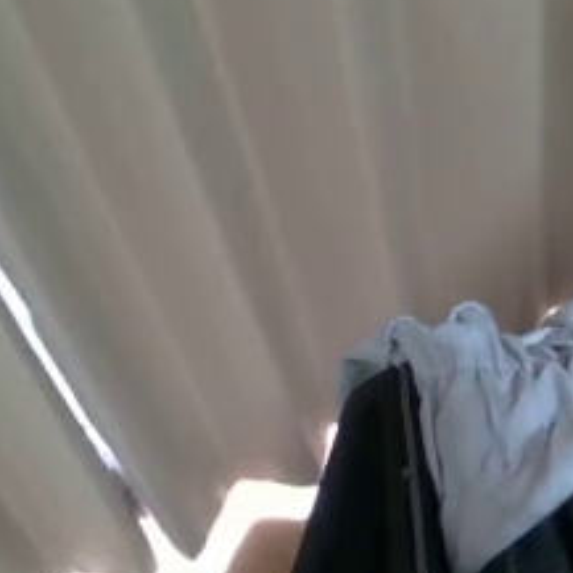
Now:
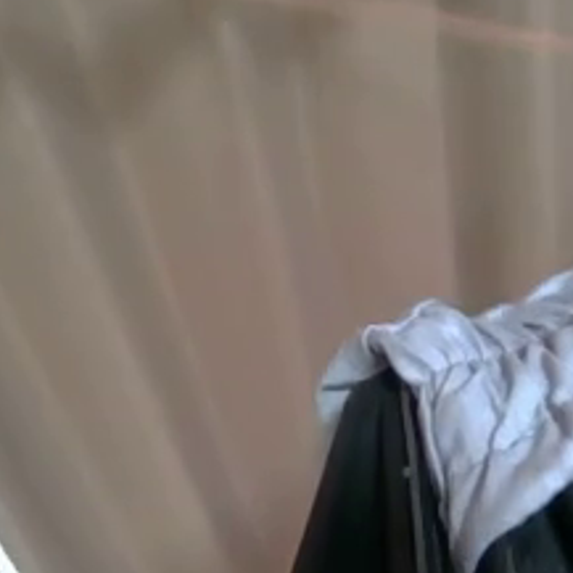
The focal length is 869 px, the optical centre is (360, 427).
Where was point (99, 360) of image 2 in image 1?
[144, 147]
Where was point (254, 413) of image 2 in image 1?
[311, 219]
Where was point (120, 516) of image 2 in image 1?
[167, 322]
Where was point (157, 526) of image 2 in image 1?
[206, 336]
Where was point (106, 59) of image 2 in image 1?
out of view
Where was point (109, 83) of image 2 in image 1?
out of view
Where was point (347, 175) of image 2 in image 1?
out of view
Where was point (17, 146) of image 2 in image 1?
out of view
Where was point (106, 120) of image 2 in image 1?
out of view
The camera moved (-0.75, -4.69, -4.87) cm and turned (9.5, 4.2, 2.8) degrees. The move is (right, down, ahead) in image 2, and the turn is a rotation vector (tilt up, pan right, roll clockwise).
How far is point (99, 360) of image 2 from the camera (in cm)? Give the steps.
Same point in image 1: (144, 147)
Lens distortion: small
Without the rotation = (144, 147) rotated by (-9.5, -4.2, -2.8) degrees = (75, 307)
Parallax in y = 307 - 360 = -53 px
Pixels from centre = 307 - 427 = -120 px
Depth = (focal length * move down - pixels from centre * move ahead) / parallax = (869 * (-4.69) - (-120) * (-4.87)) / (-53) = (-4075.61 - 584.4) / (-53) = -4660.01 / (-53) = 87.9 cm
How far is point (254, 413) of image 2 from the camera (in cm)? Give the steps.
Same point in image 1: (311, 219)
Lens distortion: small
Without the rotation = (311, 219) rotated by (-9.5, -4.2, -2.8) degrees = (242, 370)
Parallax in y = 370 - 413 = -43 px
Pixels from centre = 370 - 427 = -57 px
Depth = (focal length * move down - pixels from centre * move ahead) / parallax = (869 * (-4.69) - (-57) * (-4.87)) / (-43) = (-4075.61 - 277.59) / (-43) = -4353.2 / (-43) = 101.2 cm
